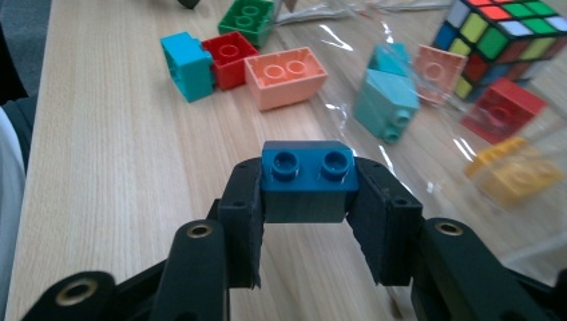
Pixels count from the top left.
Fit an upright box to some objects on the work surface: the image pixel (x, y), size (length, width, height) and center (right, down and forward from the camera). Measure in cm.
1. orange toy block: [285, 78], [5.1, 3.5, 2.5], [0.0, -5.3, 20.0] cm

